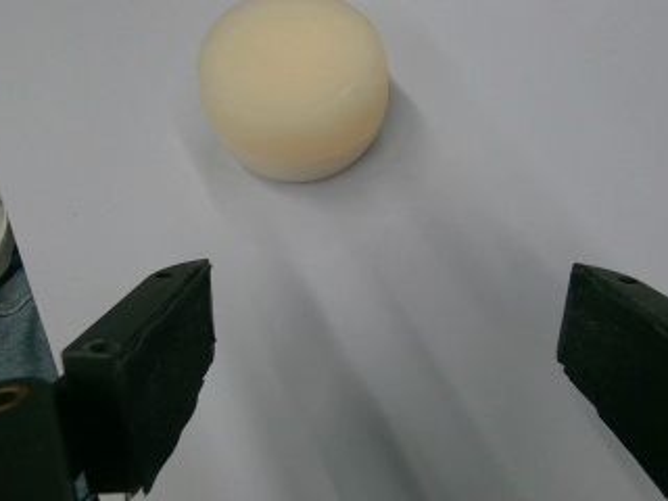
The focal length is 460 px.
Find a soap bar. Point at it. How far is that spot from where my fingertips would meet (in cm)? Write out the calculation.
Where the fingertips would meet: at (377, 276), depth ≈ 11.2 cm
Soap bar: at (291, 61), depth ≈ 14.0 cm
Ahead = object depth − fingertip depth = 14.0 − 11.2 = 2.8 cm
Right of the fingertips ≈ -2.4 cm
Down from the fingertips ≈ -6.5 cm
Straight-line distance = √(ahead² + right² + down²) = √(2.8² + (-2.4)² + (-6.5)²) = 7.5 cm
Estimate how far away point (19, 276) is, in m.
0.25
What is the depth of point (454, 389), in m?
0.14
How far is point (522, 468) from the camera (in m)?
0.13
